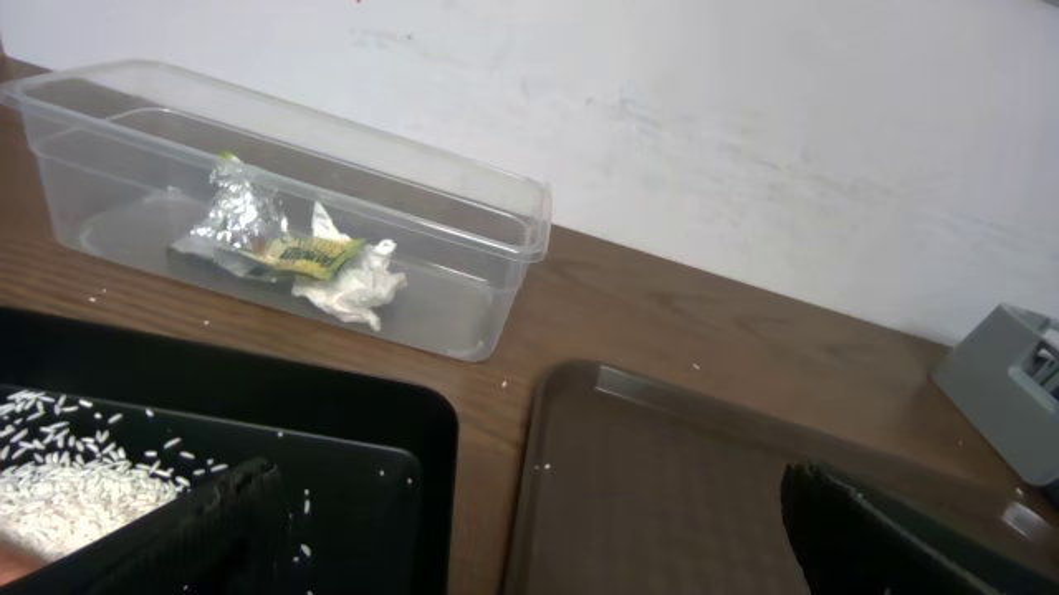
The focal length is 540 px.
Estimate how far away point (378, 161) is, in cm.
43.1
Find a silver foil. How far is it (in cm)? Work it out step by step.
Position in the image: (244, 222)
Opposite edges: (213, 197), (286, 222)
Size in pixels = sqrt((286 - 213)**2 + (222 - 197)**2) = 77 px
Physical size ~ 4.5 cm
Depth = focal length * physical size / size in pixels = 540 * 4.5 / 77 = 31.6 cm
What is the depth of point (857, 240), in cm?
61.9
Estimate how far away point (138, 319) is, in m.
0.313
